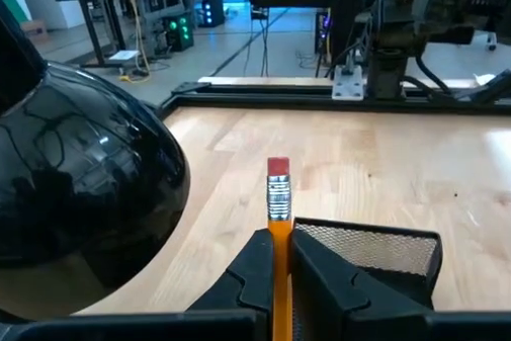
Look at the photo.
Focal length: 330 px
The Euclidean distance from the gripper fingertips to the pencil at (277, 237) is 0.008 metres.
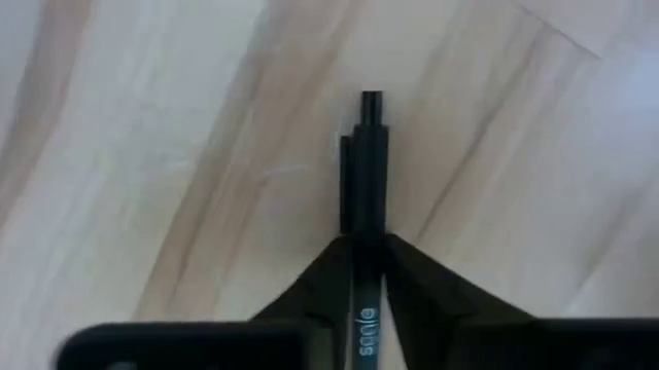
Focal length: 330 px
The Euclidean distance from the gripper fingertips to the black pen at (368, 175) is 0.039 metres.
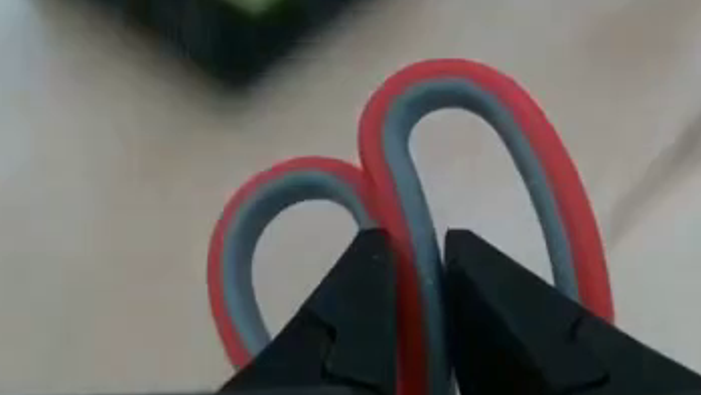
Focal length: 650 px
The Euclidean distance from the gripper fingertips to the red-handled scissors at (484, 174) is 0.093 metres.
